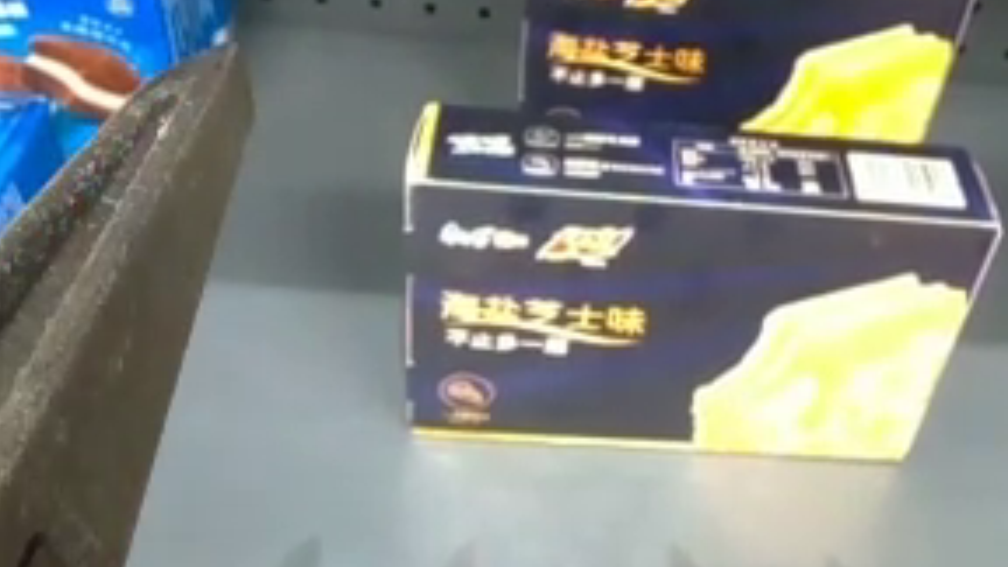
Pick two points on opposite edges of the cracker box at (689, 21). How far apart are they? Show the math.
Actual size ≈ 15.8 cm
Opposite edges: (526, 2), (954, 52)
Size in the image = √((954 - 526)² + (52 - 2)²) = 431 px
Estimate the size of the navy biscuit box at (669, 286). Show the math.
Actual size ≈ 15.8 cm
Opposite edges: (410, 266), (968, 309)
Size in the image = √((968 - 410)² + (309 - 266)²) = 560 px
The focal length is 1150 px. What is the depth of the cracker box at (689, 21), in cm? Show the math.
Distance from the camera = focal length · actual size / size in the image = 1150 · 15.8 / 431 = 42.2 cm
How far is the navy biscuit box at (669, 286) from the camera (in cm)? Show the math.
Distance from the camera = focal length · actual size / size in the image = 1150 · 15.8 / 560 = 32.4 cm
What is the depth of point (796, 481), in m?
0.358
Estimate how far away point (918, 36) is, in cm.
41.8
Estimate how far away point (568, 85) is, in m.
0.428
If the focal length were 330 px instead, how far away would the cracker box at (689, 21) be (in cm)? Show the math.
Distance from the camera = focal length · actual size / size in the image = 330 · 15.8 / 431 = 12.1 cm
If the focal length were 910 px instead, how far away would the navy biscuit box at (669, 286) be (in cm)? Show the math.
Distance from the camera = focal length · actual size / size in the image = 910 · 15.8 / 560 = 25.7 cm
